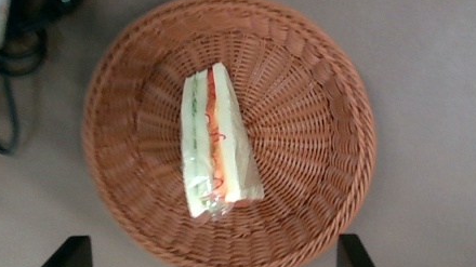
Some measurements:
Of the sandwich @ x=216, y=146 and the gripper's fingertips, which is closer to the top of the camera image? The sandwich @ x=216, y=146 is closer to the top edge than the gripper's fingertips.
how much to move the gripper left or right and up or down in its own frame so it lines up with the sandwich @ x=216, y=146 Shift 3.2 centimeters to the left and 2.0 centimeters down.
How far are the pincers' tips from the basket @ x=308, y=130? Distance is 28.4 centimeters.
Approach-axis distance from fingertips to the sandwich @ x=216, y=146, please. 20.7 centimeters from the fingertips.
